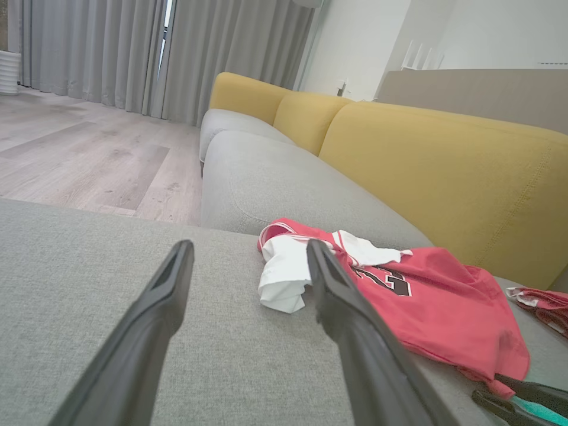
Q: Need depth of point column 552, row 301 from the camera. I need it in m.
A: 0.430
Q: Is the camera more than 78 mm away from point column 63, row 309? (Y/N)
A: Y
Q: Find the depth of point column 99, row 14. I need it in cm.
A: 269.1
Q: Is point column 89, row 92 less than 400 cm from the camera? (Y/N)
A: Y
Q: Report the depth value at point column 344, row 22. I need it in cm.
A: 248.5
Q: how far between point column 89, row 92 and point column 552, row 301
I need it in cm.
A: 374.7
